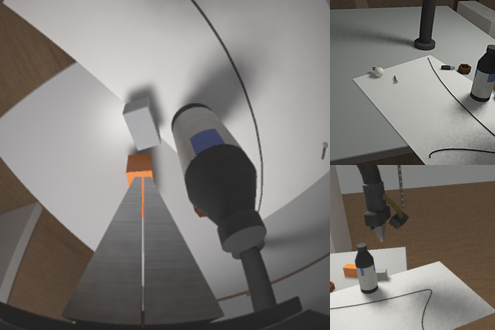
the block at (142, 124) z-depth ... 192mm.
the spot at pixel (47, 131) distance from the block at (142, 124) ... 135mm.
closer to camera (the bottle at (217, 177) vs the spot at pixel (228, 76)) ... The bottle at (217, 177).
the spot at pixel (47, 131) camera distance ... 219mm.
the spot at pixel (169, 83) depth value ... 200mm.
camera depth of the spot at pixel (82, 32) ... 154mm.
